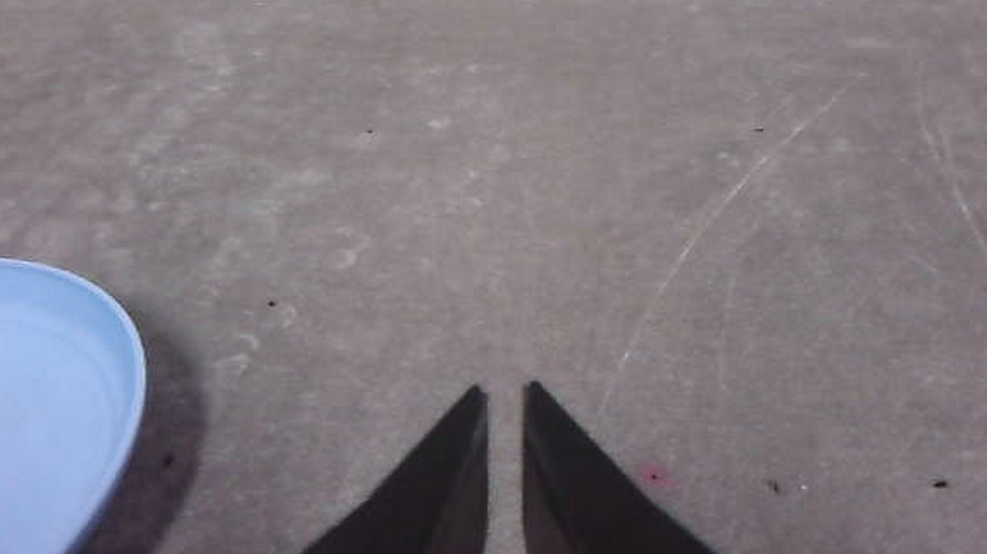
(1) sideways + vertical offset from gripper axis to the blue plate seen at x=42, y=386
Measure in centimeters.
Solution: 16.4 left, 8.2 down
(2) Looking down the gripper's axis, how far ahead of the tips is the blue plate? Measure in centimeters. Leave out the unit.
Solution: 13.4
